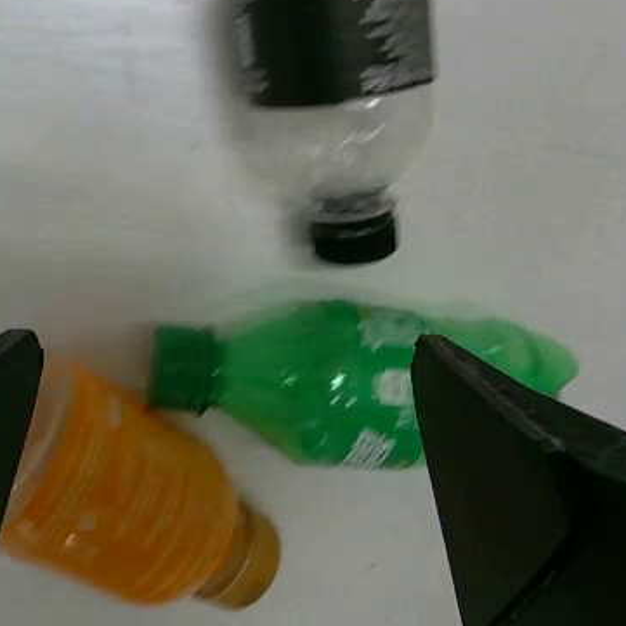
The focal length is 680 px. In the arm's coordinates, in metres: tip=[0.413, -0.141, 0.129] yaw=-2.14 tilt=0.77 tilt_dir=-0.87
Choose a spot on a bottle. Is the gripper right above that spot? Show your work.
Bottle: pixel (316, 377)
Spot straight below the gripper: (153, 269)
Gap right in the image ≈ 0.047 m
Gap up in the image ≈ -0.031 m
Image right, in the arm's axes = (cos(yaw), sin(yaw)) = (cos(-2.14), sin(-2.14)) = (-0.539, -0.842)
Image up, in the arm's axes = (-sin(yaw), cos(yaw)) = (0.842, -0.539)
Move = gap right × image right + gap up × image up = 0.047 × (-0.539, -0.842) + (-0.031) × (0.842, -0.539) = (-0.051, -0.023) m
New position = tip + move = (0.413, -0.141) + (-0.051, -0.023) = (0.362, -0.164) m
Distance to move = √((-0.051)² + (-0.023)²) = 0.056 m
Lined up (within 0.02 m)? 0.056 ≥ 0.02, so no
